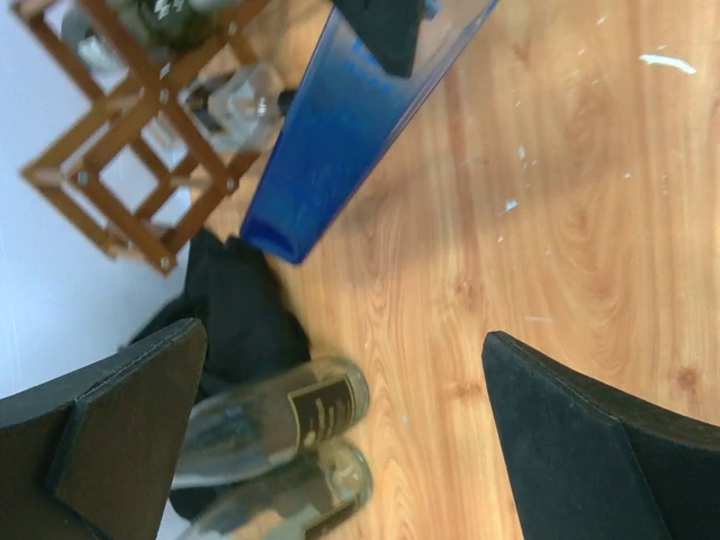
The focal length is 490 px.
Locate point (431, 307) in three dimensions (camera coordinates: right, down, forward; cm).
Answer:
(6.6, 3.5, 45.4)

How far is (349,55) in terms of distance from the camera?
9.04 inches

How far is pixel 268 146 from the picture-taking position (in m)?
0.487

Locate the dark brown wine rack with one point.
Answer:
[141,147]

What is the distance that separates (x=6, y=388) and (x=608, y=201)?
0.637m

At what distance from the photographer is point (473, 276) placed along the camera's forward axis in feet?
1.390

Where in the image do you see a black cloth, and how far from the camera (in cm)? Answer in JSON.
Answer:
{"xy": [235, 305], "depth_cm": 53.4}

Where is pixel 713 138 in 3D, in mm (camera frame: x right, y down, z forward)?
(221, -82, 308)

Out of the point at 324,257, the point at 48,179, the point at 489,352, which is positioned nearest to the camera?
the point at 489,352

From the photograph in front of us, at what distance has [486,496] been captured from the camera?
434 millimetres

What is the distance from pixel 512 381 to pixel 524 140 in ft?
0.998

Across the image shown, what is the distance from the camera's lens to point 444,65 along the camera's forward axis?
0.726ft

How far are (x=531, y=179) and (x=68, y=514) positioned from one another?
1.226 ft

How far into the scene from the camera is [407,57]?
8.45 inches

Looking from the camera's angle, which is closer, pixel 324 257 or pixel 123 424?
pixel 123 424

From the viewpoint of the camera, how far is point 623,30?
33.4 centimetres

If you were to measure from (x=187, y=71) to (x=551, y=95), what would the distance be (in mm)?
319

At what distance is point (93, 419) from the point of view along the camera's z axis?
84 mm

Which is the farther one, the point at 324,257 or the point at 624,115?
the point at 324,257
